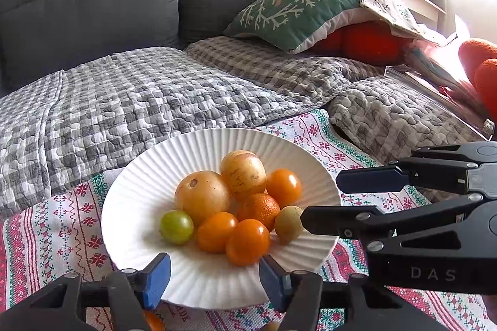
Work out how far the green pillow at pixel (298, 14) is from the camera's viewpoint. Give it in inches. 15.9 inches
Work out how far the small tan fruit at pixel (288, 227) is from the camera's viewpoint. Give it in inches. 7.8 inches
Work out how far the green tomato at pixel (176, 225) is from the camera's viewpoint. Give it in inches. 8.3 inches
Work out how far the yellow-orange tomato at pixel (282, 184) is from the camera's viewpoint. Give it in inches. 8.8 inches
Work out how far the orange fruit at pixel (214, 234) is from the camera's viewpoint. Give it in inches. 8.2 inches
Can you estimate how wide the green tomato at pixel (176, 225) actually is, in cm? 2.8 centimetres
